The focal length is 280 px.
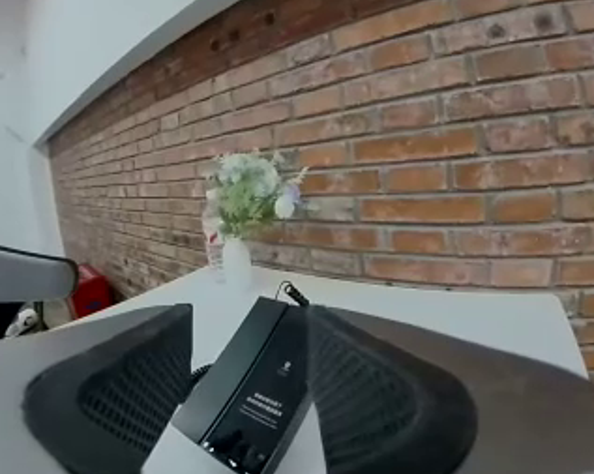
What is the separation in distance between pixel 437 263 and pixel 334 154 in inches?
11.64

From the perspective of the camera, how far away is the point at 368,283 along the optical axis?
24.78 inches

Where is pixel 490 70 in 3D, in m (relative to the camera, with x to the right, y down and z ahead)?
(0.341, -0.256, 0.392)

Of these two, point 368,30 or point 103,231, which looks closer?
point 368,30

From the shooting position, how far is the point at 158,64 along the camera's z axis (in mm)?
789

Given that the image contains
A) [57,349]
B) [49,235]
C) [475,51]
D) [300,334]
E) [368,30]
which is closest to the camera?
[57,349]

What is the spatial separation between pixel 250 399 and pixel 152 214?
942 millimetres

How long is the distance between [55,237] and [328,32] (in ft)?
9.352

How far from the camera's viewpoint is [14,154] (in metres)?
1.696

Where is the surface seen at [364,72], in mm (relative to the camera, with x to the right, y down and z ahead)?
(144, -314, 496)

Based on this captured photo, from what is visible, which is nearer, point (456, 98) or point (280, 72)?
point (456, 98)

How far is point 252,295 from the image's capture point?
0.627m

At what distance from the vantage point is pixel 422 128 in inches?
18.95

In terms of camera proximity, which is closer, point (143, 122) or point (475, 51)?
point (475, 51)

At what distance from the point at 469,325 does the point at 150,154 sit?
1059mm

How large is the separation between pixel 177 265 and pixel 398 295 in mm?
784

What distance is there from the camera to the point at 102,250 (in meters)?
1.460

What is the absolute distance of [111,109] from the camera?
1.039 meters

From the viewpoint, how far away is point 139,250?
1.166m

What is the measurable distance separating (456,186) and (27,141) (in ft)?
10.134

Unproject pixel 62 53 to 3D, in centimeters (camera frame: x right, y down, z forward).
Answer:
(-121.7, -91.9, 95.0)

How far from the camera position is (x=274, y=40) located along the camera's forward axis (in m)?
0.561

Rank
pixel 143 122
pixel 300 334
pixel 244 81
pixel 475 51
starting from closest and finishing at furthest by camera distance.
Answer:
pixel 300 334 < pixel 475 51 < pixel 244 81 < pixel 143 122
